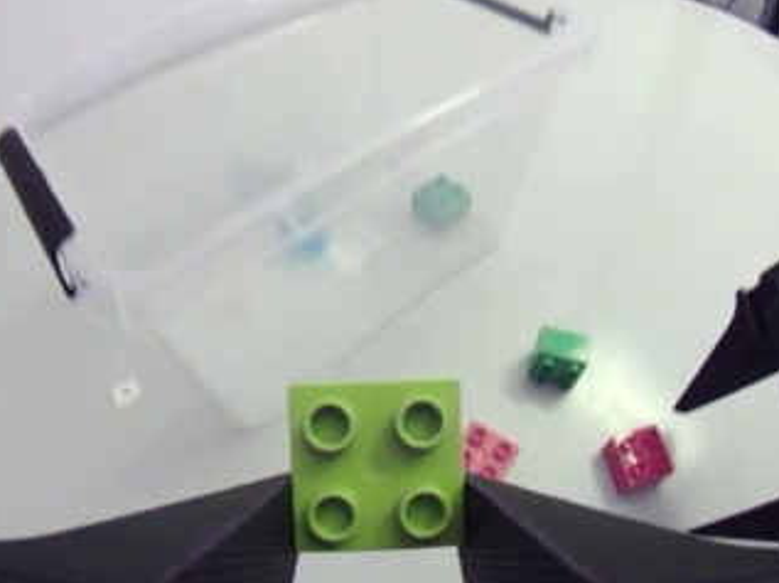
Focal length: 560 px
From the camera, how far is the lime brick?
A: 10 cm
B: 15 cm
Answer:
A
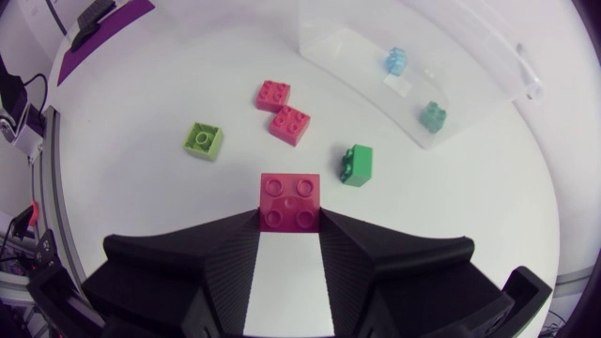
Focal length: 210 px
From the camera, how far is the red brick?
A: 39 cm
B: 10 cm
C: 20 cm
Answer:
B
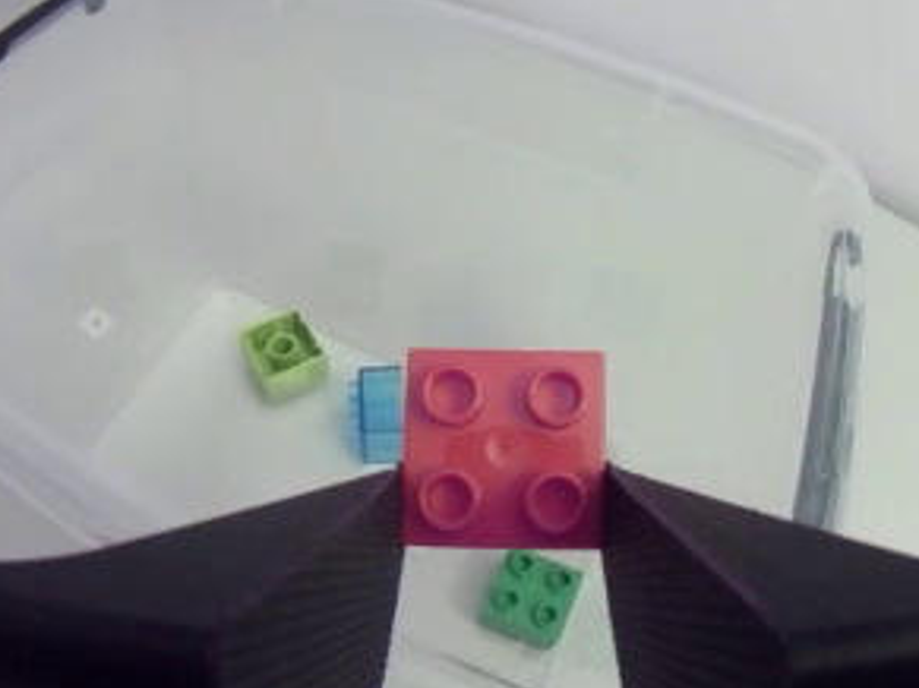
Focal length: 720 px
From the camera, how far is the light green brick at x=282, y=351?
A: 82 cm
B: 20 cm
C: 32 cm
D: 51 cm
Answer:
C
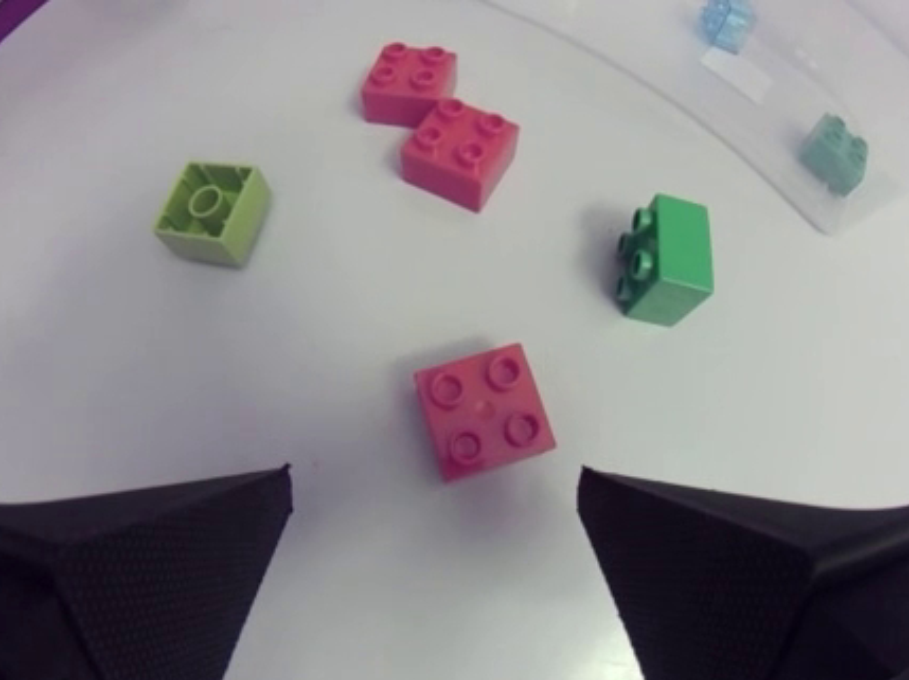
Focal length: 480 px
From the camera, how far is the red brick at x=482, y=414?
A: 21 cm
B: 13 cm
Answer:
B
